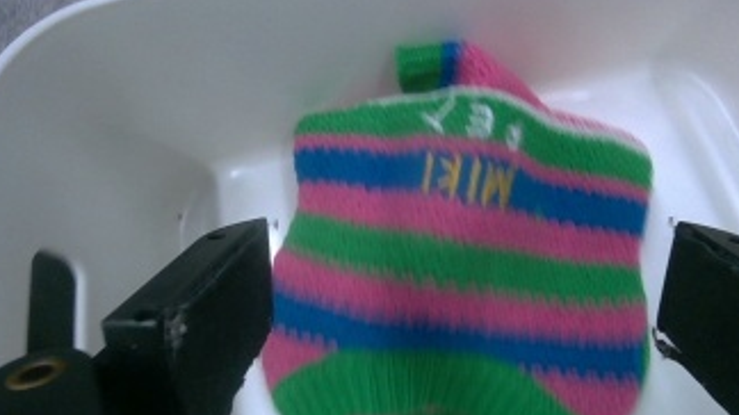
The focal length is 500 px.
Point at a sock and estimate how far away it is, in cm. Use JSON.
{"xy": [455, 352], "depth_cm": 17.4}
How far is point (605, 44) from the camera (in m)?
0.223
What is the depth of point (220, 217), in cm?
22.4
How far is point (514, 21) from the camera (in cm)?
19.7
